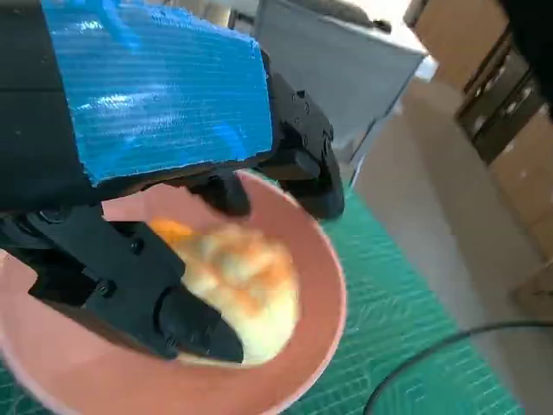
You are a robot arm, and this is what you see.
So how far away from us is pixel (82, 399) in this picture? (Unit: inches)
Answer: 6.3 inches
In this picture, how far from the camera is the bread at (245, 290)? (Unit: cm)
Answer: 18.3 centimetres
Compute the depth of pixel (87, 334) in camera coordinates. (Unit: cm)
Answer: 20.1 centimetres
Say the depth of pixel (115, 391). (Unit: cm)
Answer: 17.6 centimetres
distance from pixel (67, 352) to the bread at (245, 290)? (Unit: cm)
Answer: 10.4 centimetres
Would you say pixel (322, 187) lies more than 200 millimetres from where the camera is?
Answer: no
